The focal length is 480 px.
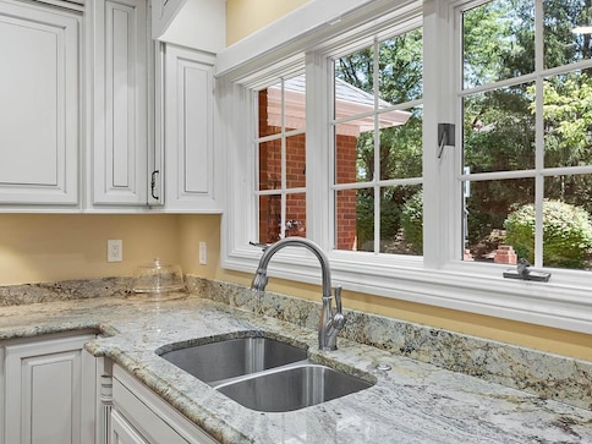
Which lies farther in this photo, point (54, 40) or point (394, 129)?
point (54, 40)

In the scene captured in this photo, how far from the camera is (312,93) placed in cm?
201

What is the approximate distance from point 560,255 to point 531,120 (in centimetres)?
39

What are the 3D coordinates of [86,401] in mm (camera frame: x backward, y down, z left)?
(-2031, 760, 886)

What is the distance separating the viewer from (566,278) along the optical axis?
1.23 metres

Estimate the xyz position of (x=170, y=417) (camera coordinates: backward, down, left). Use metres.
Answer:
(-1.27, 0.52, 0.33)

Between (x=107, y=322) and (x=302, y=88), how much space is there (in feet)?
4.48

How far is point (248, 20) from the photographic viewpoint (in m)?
2.33

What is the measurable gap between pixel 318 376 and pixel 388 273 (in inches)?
16.0

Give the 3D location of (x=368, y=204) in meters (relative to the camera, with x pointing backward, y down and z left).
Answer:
(-1.86, -0.07, -0.29)

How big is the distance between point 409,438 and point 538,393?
42 cm

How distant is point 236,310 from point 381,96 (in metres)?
1.20

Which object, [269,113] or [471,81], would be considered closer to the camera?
[471,81]

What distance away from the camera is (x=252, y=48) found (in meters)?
2.22

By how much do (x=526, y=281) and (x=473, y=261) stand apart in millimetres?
223

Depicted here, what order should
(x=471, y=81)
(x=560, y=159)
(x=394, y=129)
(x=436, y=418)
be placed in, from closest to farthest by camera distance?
(x=436, y=418) < (x=560, y=159) < (x=471, y=81) < (x=394, y=129)

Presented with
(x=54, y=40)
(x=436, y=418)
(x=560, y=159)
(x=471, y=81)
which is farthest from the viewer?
(x=54, y=40)

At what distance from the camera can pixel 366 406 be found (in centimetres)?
113

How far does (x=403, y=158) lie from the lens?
5.65 feet

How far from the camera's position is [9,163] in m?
2.10

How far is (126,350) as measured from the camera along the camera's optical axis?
5.21 feet

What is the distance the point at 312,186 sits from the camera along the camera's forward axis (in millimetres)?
2012

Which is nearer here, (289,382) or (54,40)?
(289,382)
